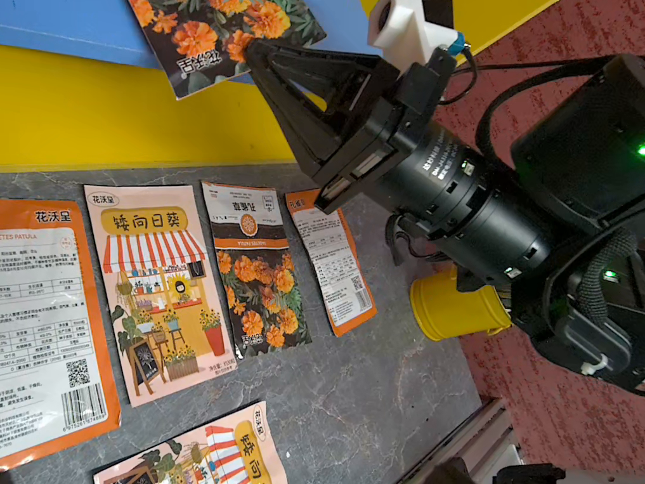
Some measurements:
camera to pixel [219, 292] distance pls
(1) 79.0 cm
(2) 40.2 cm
2
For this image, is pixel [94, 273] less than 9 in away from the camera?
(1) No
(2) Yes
1
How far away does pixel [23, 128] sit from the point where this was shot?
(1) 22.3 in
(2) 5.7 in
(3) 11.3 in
3
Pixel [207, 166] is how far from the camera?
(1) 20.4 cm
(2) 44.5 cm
2
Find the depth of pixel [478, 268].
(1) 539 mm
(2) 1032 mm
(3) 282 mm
3
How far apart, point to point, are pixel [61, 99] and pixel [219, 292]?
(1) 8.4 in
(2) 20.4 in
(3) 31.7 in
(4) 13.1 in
1
